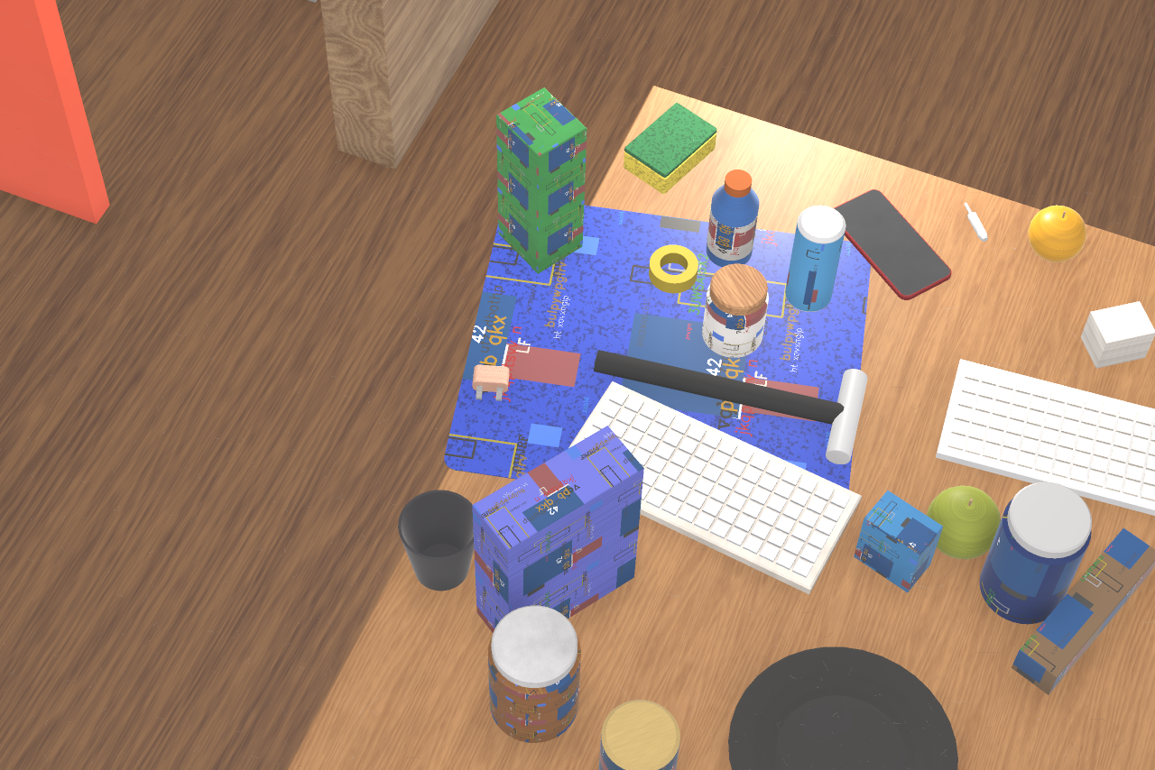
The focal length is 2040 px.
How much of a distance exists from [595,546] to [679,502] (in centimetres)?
17.7

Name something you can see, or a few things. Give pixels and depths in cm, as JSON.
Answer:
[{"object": "jar", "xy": [735, 310], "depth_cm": 220.2}, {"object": "box", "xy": [897, 541], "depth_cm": 205.8}]

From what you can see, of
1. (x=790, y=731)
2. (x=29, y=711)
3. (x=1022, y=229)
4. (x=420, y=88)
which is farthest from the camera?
(x=420, y=88)

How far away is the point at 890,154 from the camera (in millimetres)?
3578

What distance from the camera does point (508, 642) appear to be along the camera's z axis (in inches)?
75.70

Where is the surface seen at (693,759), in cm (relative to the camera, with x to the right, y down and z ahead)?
(11.4, 36.9, 200.5)

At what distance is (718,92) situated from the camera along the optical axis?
11.984ft

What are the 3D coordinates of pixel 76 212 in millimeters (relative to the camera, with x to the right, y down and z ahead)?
(-848, -292, 3445)

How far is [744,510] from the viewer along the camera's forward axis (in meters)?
2.15

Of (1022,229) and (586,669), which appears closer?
(586,669)

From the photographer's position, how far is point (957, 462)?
2202mm

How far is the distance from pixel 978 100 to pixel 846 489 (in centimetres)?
166.9

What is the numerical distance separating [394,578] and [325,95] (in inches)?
66.90

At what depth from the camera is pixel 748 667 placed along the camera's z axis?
206.2cm

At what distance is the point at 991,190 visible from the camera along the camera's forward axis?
3.54m

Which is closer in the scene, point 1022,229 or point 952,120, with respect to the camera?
point 1022,229

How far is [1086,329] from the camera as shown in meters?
2.28

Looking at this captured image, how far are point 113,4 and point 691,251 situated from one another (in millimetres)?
1783
